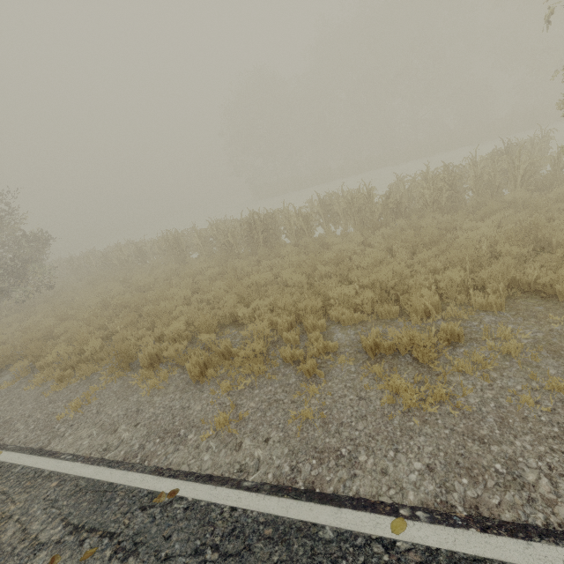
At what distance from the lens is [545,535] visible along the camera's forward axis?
2156 mm

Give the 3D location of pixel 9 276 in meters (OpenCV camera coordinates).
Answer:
(-14.81, -0.31, 15.31)

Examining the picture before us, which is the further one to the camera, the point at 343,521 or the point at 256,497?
the point at 256,497

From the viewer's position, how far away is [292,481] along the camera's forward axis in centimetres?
314

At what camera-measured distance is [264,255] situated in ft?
37.5

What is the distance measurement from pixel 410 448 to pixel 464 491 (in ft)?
1.94

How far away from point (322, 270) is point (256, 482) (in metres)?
5.85

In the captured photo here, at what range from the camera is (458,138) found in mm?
27953

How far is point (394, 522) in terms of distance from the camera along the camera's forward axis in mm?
2447

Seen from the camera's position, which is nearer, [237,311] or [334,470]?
[334,470]

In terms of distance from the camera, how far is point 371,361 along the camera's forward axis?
453 centimetres

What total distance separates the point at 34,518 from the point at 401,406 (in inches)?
189

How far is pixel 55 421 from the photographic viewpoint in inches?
220

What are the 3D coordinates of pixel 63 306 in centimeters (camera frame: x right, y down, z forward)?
(-1035, 115, 1338)

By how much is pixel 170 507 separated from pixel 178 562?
609 mm

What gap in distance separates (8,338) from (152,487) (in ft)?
41.7

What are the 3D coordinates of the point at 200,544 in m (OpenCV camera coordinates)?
(-0.79, 2.53, 2.72)

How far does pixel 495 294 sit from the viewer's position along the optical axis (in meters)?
4.90

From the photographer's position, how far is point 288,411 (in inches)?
161

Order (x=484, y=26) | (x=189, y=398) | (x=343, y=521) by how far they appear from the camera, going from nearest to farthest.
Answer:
(x=343, y=521) < (x=189, y=398) < (x=484, y=26)

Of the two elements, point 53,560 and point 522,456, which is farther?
point 53,560

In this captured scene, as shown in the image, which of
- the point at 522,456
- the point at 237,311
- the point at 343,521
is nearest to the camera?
the point at 343,521
